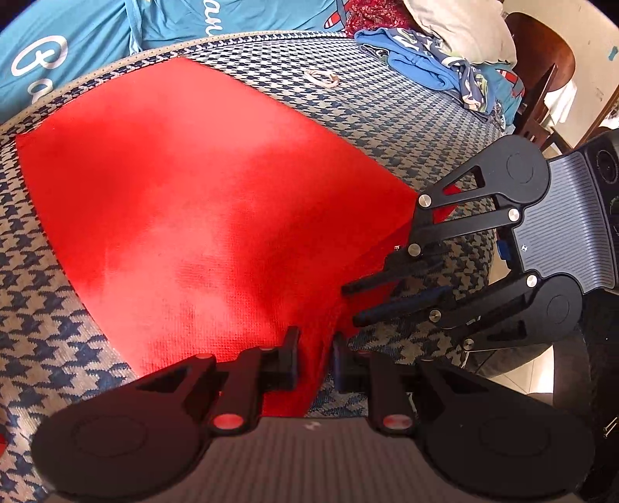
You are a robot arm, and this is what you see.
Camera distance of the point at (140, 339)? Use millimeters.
Roughly 128mm.

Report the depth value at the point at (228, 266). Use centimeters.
I'd say 16.1cm.

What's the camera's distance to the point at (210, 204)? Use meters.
It's roughly 0.180m from the lens.

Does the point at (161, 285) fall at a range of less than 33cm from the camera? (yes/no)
Yes

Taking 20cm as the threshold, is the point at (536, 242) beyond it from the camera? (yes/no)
No

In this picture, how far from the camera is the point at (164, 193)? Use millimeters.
That's 175mm.

